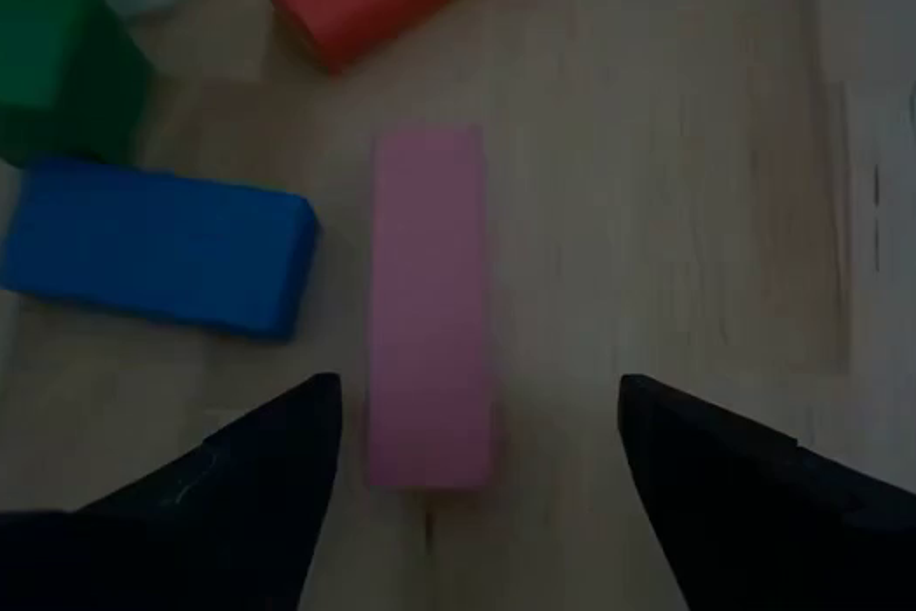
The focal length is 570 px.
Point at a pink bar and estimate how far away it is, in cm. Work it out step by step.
Pixel: (430, 306)
Edge pixels: (431, 128), (431, 489)
Size in the image = 489 - 128 = 361 px
True size ≈ 7.3 cm
Distance = focal length · true size / size in the image = 570 · 7.3 / 361 = 11.5 cm
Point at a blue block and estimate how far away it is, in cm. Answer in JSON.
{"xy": [156, 245], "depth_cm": 11.4}
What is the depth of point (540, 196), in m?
0.13
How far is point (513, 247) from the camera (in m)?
0.13
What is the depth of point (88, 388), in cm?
12.2
